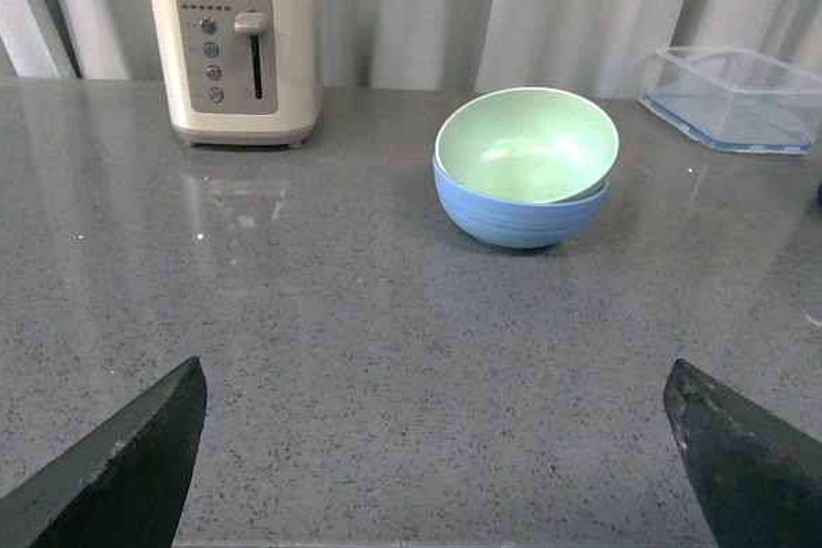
Query: Say the depth of the green bowl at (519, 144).
Result: 46.0 cm
Query: In which lateral direction, left or right, does the green bowl sit relative to the gripper?
Result: right
